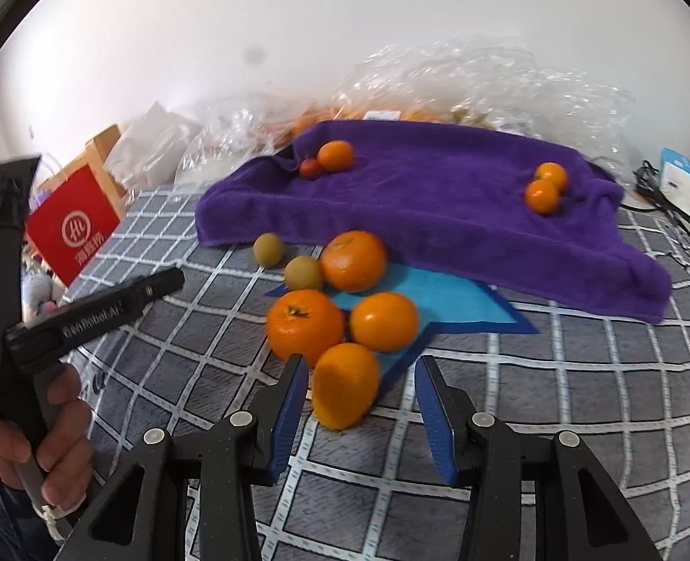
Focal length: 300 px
camera to pixel (344, 495) distance pls
(in inches)

4.2

Tell me if pixel (244, 66) is farther away than pixel (318, 347).

Yes.

How far from the camera would you say pixel (248, 126) is? (in inches)

14.6

